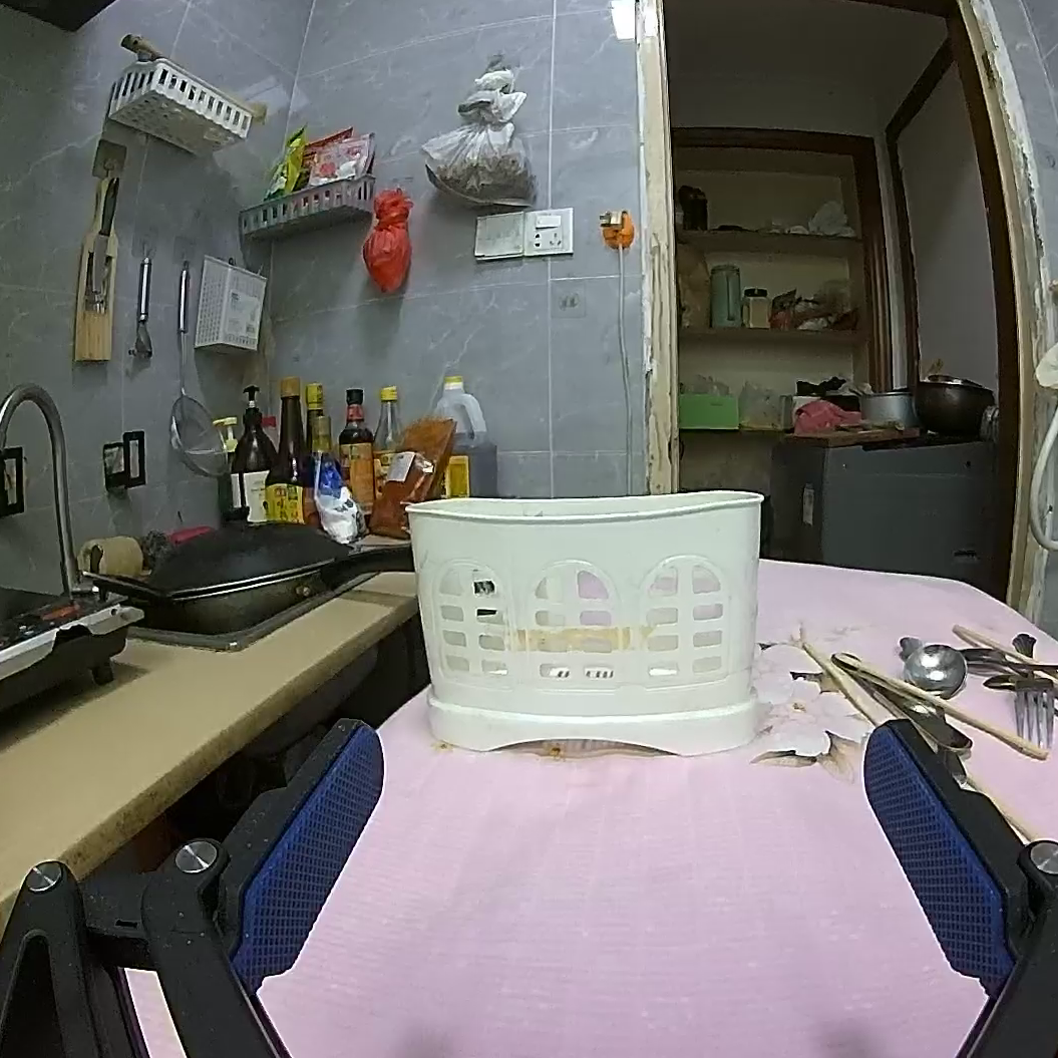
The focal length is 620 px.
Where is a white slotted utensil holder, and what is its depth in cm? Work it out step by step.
Location: (595, 617)
Edges: (424, 631), (758, 621)
Apparent span = √((758 − 424)² + (631 − 621)²) = 334 px
Real span ≈ 17.8 cm
Depth = focal length × real span ÷ apparent span = 620 × 17.8 ÷ 334 = 33.0 cm
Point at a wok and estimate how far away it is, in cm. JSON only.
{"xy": [244, 572], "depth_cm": 57.3}
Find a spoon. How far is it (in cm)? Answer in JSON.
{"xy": [936, 667], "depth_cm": 36.2}
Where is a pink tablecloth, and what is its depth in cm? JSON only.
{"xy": [665, 933], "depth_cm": 18.1}
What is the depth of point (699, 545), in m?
0.300
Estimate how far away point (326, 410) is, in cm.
105.0
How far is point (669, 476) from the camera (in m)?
1.043
